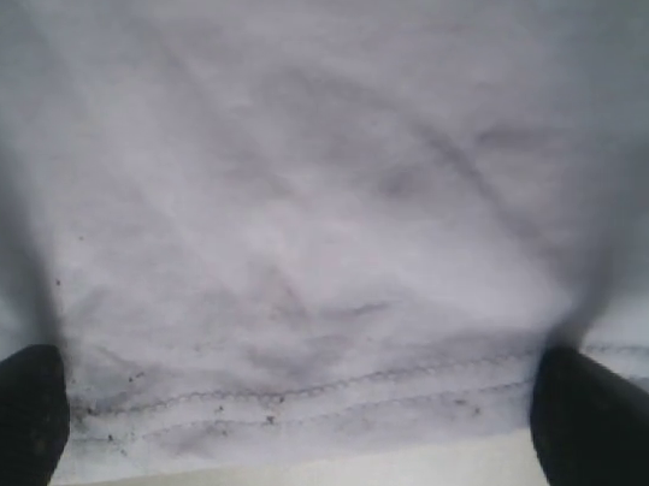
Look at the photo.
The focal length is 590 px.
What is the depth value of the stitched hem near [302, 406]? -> about 12.9 cm
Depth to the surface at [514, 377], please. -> about 12.6 cm
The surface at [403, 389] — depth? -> about 12.7 cm
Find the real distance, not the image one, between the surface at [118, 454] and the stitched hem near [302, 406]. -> about 4.4 cm
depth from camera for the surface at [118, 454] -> about 13.5 cm
